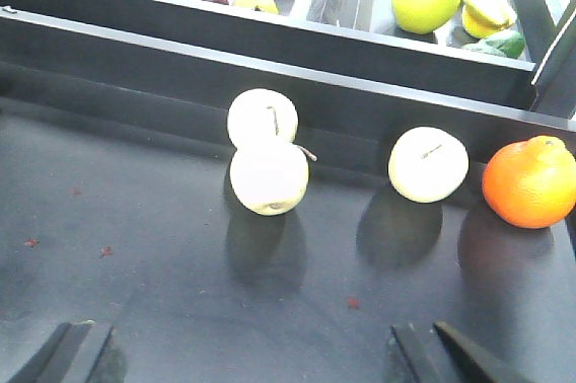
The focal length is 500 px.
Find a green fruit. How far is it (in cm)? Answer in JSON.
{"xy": [509, 41], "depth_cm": 76.4}
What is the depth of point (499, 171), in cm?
54.4
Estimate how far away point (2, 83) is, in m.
0.665
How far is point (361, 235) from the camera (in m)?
0.539
